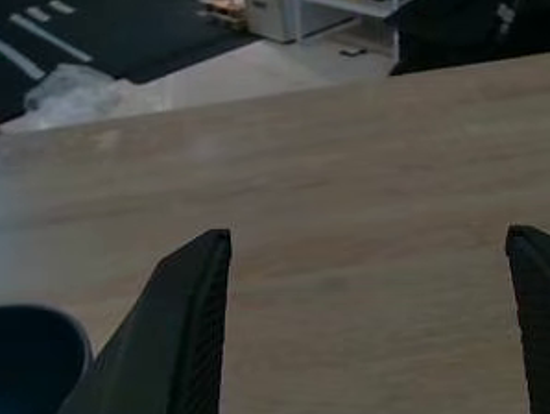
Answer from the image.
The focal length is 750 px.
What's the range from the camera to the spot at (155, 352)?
7.7cm
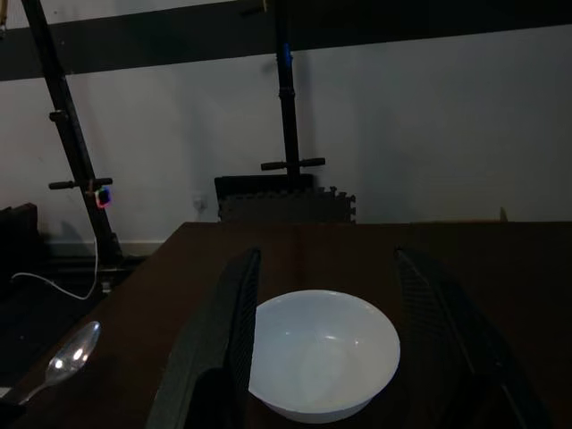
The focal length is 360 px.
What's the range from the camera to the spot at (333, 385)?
29.9cm
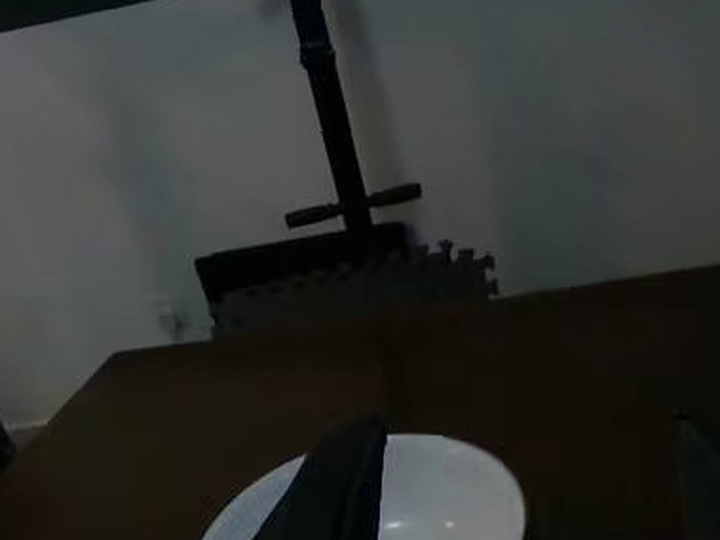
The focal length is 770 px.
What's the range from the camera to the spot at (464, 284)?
124.8cm
